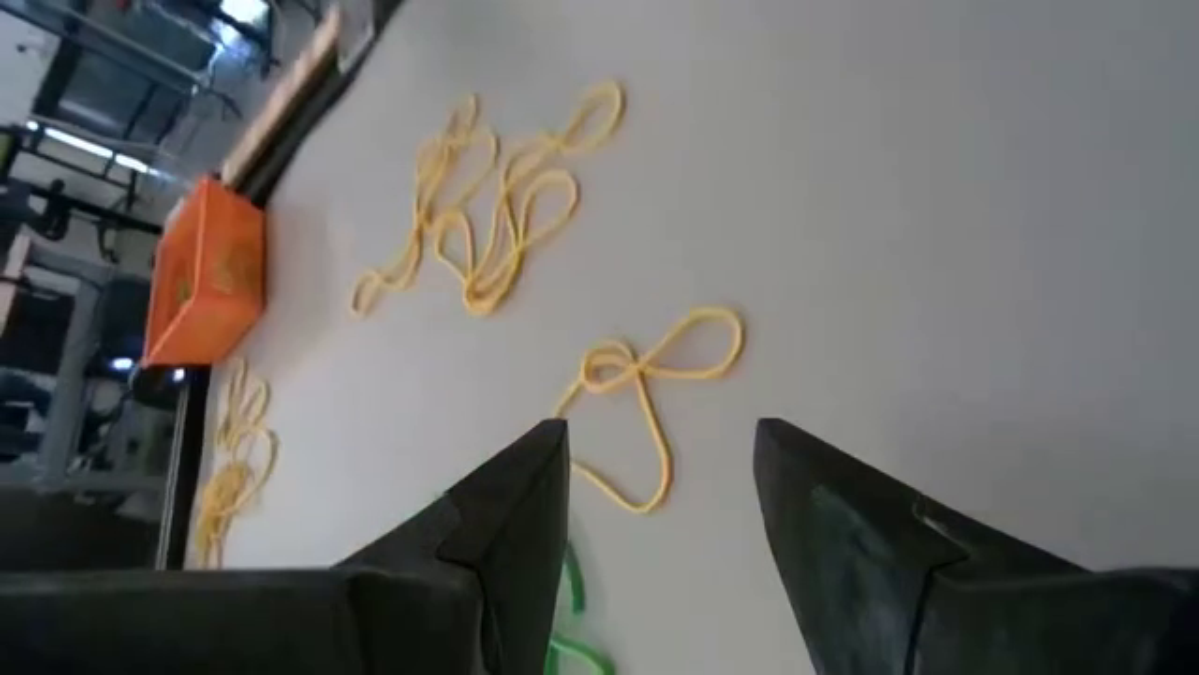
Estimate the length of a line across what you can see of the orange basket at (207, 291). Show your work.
Physical span: about 16.4 cm
Opposite edges: (199, 362), (221, 185)
Span in the image = sqrt((221 - 199)^2 + (362 - 185)^2) = 178 px
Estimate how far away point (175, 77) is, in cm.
390.8
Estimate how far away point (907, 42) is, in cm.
19.7
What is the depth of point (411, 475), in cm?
31.8
